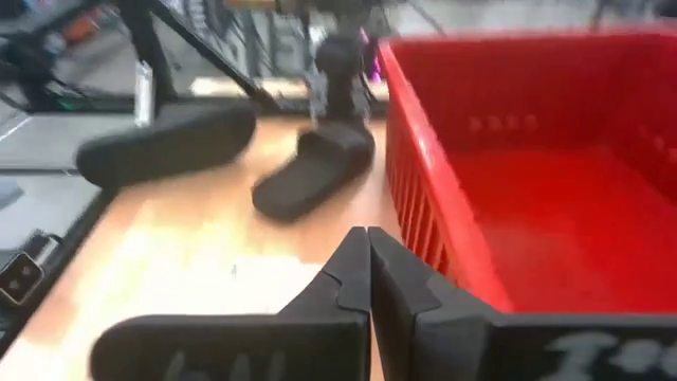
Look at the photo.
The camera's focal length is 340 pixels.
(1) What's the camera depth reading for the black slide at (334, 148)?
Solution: 21.2 inches
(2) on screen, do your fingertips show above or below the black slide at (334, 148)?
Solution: Below
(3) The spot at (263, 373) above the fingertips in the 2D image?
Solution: No
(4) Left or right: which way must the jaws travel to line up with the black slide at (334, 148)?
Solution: Left
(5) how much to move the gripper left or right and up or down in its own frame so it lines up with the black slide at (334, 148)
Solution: Left: 0.8 inches, down: 2.8 inches
